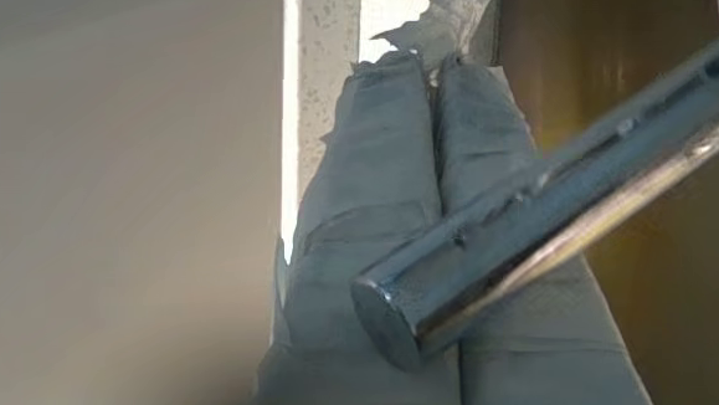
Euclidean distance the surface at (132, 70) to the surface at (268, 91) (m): 0.090
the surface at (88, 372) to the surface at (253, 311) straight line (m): 0.119
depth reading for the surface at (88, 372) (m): 0.560
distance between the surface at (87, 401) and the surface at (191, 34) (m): 0.264
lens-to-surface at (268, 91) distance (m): 0.539
